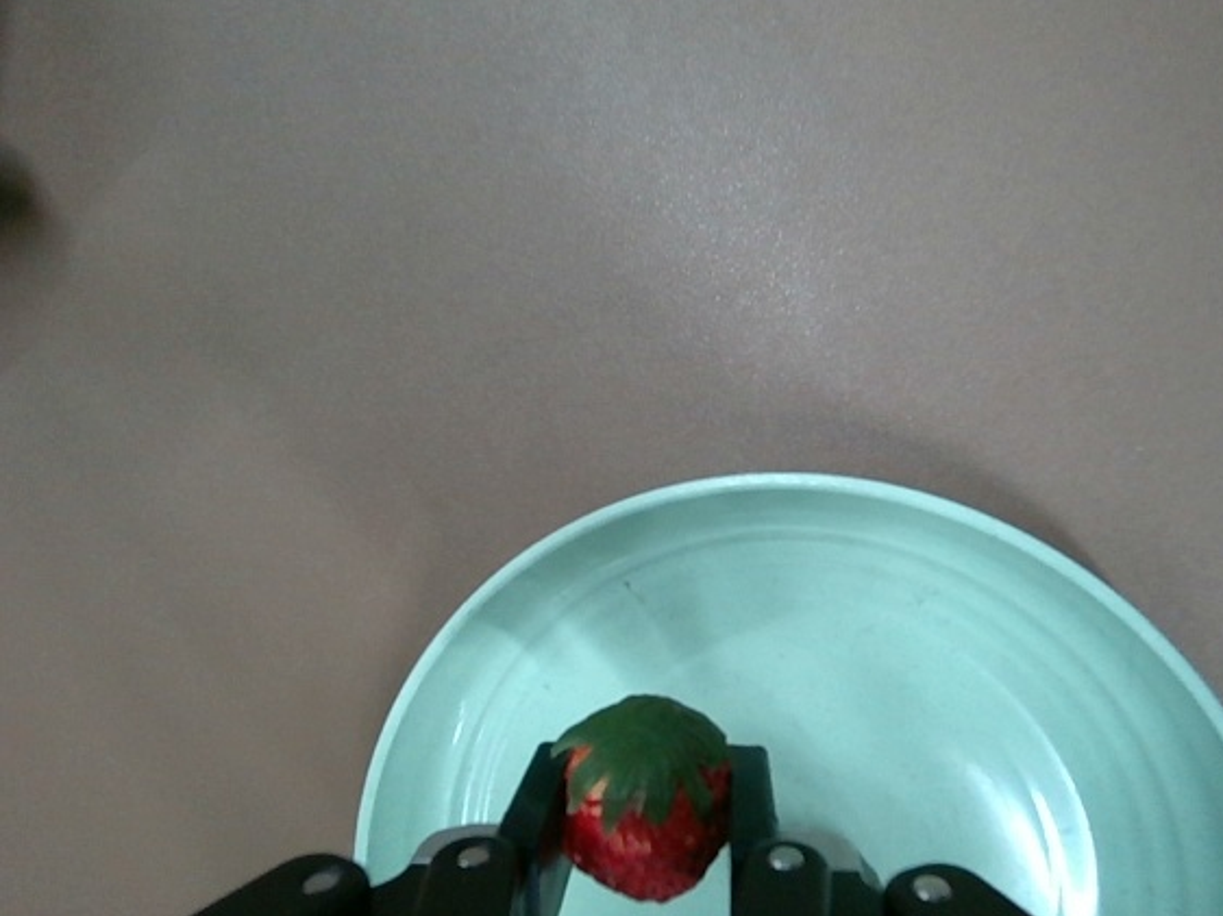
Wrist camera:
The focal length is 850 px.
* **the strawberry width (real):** 2.7 centimetres.
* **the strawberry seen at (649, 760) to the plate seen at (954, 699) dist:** 8.0 centimetres.
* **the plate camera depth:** 18.7 centimetres.
